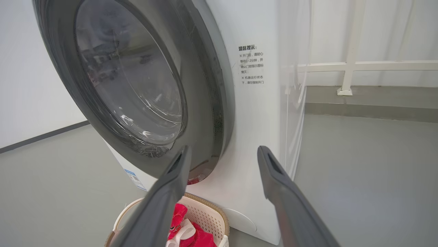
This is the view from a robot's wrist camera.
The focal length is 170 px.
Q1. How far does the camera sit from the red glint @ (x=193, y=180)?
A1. I'd estimate 370 millimetres.

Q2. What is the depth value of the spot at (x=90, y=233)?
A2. The depth is 632 millimetres.

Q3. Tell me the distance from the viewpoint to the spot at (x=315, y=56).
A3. 1034 millimetres.

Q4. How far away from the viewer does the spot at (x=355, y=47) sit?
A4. It's 864 millimetres away.

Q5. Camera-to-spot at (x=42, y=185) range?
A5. About 961 millimetres from the camera.

